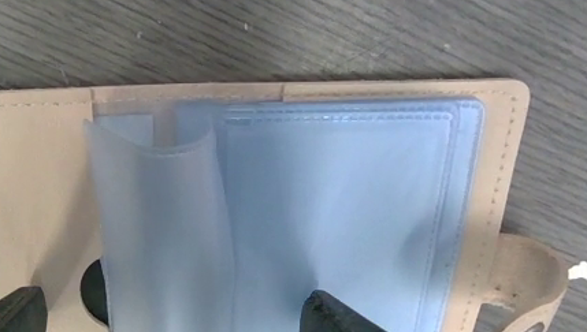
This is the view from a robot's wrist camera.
**From where this photo was taken, how far away is the spot at pixel x=438, y=15?
(A) 56.6 cm
(B) 22.8 cm
(C) 35.9 cm
(D) 14.5 cm**
(D)

**Less than 38 cm from the camera: is that where the spot at pixel x=345, y=212 is?
(A) Yes
(B) No**
(A)

**How far from the camera would you say the spot at pixel x=257, y=211 is?
(A) 29.5 cm
(B) 14.8 cm**
(B)

**Is the gap between the camera and the spot at pixel x=301, y=30 smaller than 30 cm?
(A) No
(B) Yes**
(B)

**Give me the direct distance from the spot at pixel x=122, y=257 to the spot at pixel x=301, y=30.
(A) 12.8 cm
(B) 6.7 cm
(C) 47.0 cm
(D) 24.5 cm**
(B)

**How far is the spot at pixel x=408, y=19 from where the picture was taken?
(A) 9.8 cm
(B) 14.4 cm
(C) 31.1 cm
(D) 21.1 cm**
(B)

**So how far is the spot at pixel x=290, y=183 from the spot at pixel x=408, y=19?
(A) 4.5 cm
(B) 8.0 cm
(C) 14.3 cm
(D) 25.5 cm**
(A)

**Can you estimate how far the spot at pixel x=257, y=211 is from the spot at pixel x=345, y=212?**
2.2 cm

